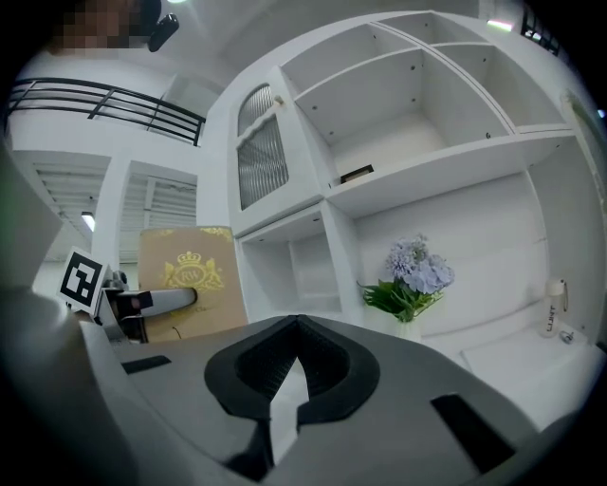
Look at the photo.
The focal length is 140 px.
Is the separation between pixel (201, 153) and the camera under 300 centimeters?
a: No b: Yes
b
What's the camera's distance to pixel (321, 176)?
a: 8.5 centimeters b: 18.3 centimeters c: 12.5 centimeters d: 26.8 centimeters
d
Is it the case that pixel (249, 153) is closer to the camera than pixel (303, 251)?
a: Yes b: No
a
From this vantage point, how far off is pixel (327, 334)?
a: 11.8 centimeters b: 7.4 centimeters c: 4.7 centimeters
b
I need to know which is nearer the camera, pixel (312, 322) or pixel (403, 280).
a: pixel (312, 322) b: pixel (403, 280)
a
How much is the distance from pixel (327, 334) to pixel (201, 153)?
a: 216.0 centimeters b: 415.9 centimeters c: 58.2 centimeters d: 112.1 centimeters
a
